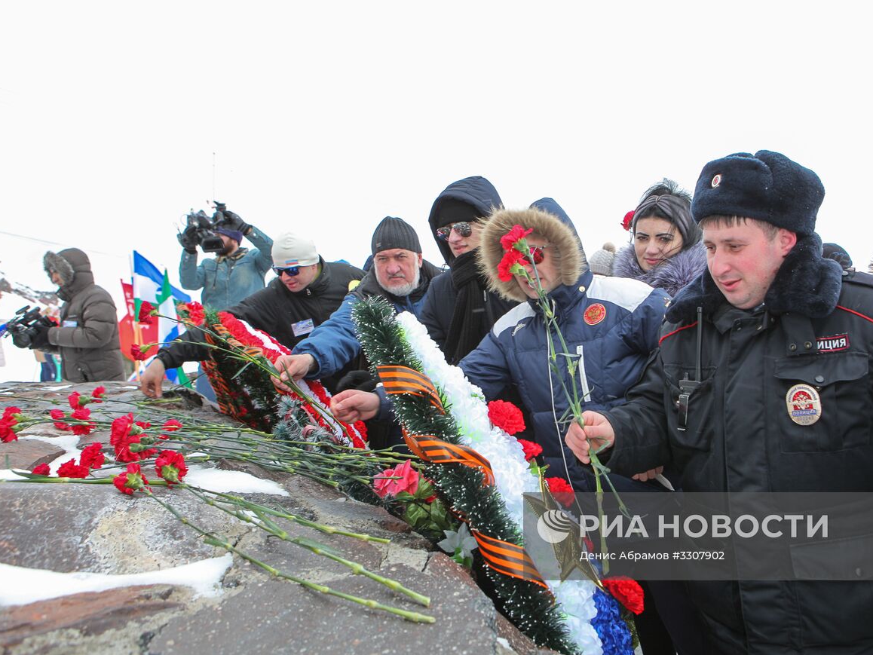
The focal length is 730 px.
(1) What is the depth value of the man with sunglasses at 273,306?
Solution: Roughly 278 cm
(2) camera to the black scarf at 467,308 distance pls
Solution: Roughly 231 cm
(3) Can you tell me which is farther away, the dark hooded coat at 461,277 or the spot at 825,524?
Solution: The dark hooded coat at 461,277
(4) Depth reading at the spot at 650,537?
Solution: Roughly 163 cm
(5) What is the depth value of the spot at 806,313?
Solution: Roughly 137 cm
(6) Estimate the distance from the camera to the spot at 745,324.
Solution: Roughly 145 cm
